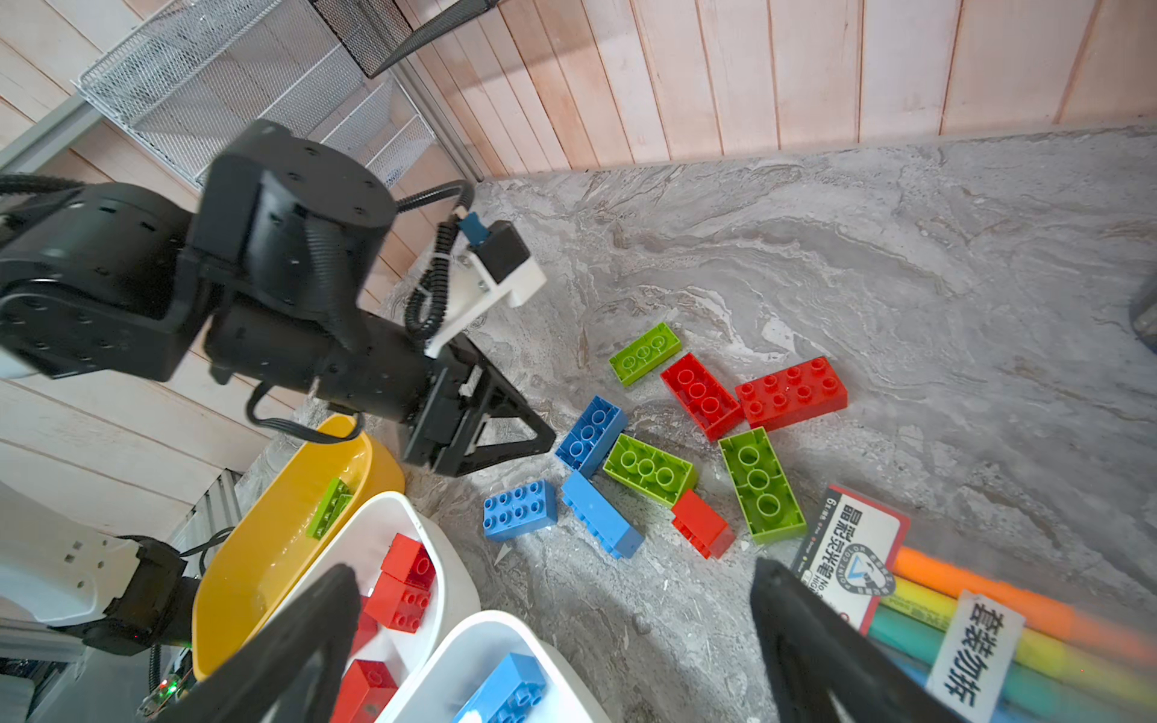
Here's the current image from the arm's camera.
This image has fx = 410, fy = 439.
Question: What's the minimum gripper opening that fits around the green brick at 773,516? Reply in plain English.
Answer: Roughly 3.2 cm.

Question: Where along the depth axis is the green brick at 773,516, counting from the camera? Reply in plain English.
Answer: Roughly 25.0 cm from the viewpoint.

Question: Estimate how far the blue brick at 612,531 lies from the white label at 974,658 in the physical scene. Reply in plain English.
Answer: approx 18.1 cm

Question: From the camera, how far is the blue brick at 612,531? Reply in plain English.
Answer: About 28.7 cm.

